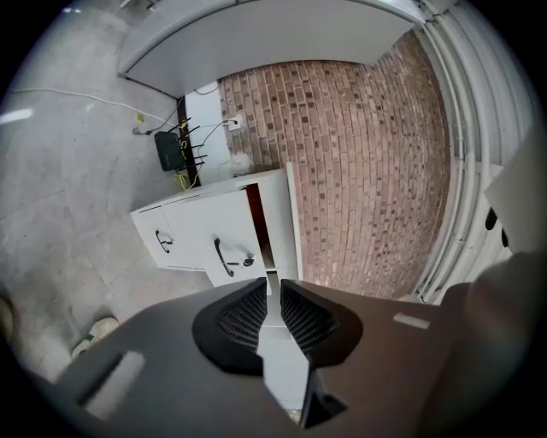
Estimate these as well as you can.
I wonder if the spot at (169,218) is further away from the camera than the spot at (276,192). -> yes
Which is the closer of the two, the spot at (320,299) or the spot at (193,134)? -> the spot at (320,299)
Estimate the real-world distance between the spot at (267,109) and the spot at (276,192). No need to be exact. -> approximately 30 inches
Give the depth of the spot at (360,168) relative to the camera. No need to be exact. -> approximately 31 inches
